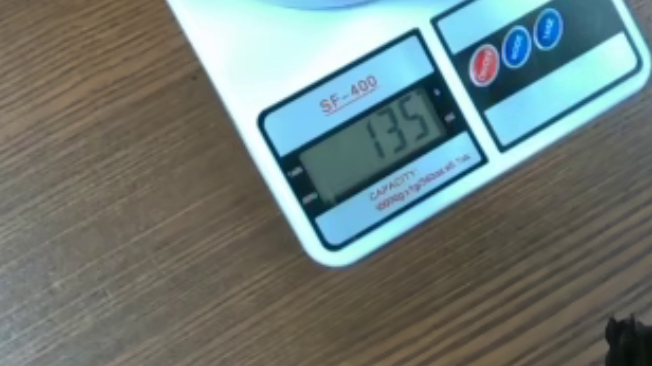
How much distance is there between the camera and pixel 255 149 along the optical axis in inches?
9.44

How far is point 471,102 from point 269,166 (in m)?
0.077

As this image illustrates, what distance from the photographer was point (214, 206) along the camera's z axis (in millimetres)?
258

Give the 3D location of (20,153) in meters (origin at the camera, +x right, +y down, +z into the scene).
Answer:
(-0.114, -0.011, 0.251)

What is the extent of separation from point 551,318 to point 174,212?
149 mm

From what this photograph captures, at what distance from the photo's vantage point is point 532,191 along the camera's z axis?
0.273 meters

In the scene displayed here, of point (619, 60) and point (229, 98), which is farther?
point (619, 60)

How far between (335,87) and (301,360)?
0.101 meters

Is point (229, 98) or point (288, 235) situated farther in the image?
point (288, 235)

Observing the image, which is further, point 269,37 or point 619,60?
point 619,60

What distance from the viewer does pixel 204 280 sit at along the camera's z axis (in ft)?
0.842

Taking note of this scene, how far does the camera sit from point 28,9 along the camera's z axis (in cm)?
25.3

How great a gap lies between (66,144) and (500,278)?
0.172 metres

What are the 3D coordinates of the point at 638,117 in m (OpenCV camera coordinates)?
(0.126, -0.027, 0.280)

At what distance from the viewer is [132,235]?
25.4cm

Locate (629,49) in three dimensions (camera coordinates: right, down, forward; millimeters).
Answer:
(116, -51, 261)

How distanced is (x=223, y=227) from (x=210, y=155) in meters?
0.027

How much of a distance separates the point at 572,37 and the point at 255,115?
4.85 inches

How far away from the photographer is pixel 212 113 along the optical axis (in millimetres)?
260

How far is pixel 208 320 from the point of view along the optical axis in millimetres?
256

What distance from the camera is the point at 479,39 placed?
0.824 ft
